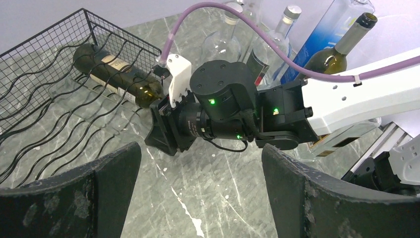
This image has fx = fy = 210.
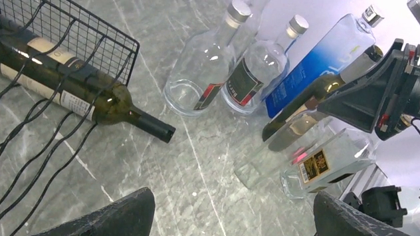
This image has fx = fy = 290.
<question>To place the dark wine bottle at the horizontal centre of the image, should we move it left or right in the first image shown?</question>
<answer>right</answer>
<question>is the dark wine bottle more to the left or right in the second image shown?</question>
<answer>right</answer>
